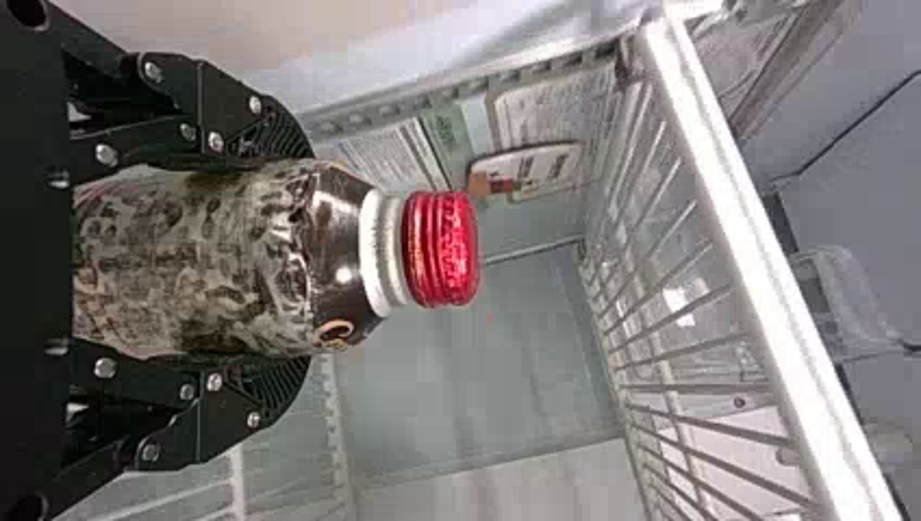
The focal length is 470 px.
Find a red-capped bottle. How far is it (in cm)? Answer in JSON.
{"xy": [263, 261], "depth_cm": 12.8}
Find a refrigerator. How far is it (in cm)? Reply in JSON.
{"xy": [448, 407], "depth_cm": 47.8}
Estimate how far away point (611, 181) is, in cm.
29.0
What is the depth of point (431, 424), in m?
0.476
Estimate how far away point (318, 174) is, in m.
0.137
